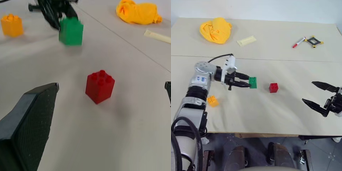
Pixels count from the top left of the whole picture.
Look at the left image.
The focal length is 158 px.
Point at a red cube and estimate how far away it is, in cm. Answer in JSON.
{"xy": [99, 86], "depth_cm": 23.0}
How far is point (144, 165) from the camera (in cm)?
18.2
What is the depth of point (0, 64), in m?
0.282
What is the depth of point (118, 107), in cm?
25.0
